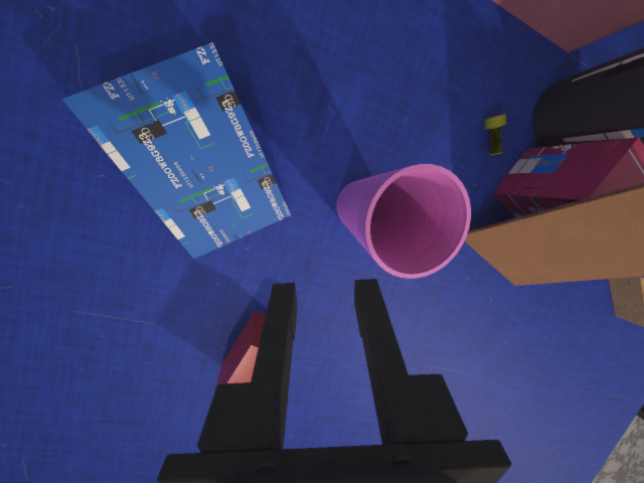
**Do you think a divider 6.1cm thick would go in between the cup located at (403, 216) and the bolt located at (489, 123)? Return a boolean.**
True

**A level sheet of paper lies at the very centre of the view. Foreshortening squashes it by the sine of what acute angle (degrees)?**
Approx. 71°

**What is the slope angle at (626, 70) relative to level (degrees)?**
Approx. 88°

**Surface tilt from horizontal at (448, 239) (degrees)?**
Approx. 84°

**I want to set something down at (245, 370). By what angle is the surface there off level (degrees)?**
Approx. 0°

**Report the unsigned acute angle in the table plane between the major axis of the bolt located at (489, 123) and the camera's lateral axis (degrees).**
Approx. 76°

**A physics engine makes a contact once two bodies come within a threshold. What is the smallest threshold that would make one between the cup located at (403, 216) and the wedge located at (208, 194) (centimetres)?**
Approx. 4.7cm

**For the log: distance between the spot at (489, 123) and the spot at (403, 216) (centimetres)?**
Approx. 14.1cm

